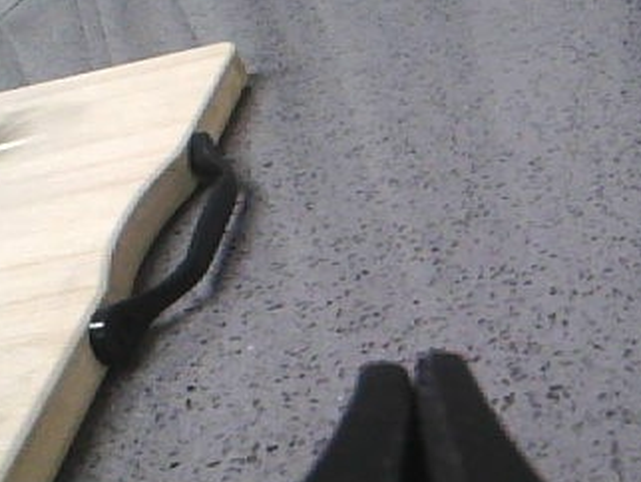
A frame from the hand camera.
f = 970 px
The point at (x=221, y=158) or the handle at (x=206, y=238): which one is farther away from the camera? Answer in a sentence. It would be the point at (x=221, y=158).
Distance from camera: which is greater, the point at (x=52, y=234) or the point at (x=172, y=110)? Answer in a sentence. The point at (x=172, y=110) sits farther back.
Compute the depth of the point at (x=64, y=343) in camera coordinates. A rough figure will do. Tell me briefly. Around 253 millimetres.
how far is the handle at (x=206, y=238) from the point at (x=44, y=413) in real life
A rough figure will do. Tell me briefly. About 76 millimetres.
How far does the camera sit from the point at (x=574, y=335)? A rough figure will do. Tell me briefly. Depth: 222 millimetres.
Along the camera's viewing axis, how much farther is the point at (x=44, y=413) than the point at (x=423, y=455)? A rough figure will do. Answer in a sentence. The point at (x=44, y=413) is farther by 139 millimetres.
